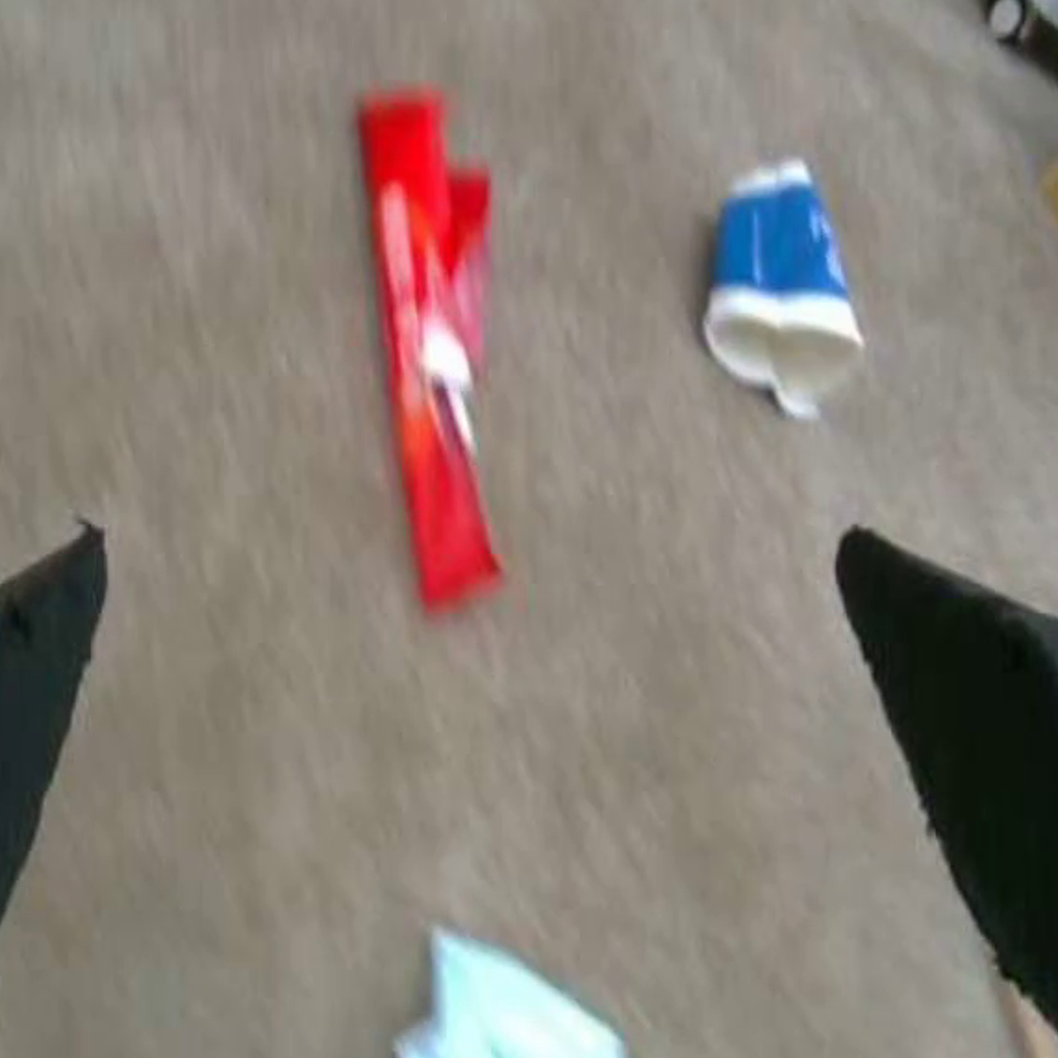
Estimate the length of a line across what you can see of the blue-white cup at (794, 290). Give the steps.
True span ≈ 9.1 cm
Endpoints: (702, 316), (845, 276)
Apparent span = √((845 - 702)² + (316 - 276)²) = 148 px
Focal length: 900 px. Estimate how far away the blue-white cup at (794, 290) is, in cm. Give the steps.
Distance = focal length × true span / apparent span = 900 × 9.1 / 148 = 55.3 cm
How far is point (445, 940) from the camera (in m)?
0.347
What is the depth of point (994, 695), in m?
0.093
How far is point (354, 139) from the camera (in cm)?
48.2
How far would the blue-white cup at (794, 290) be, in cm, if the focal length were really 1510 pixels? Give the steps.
Distance = focal length × true span / apparent span = 1510 × 9.1 / 148 = 92.8 cm
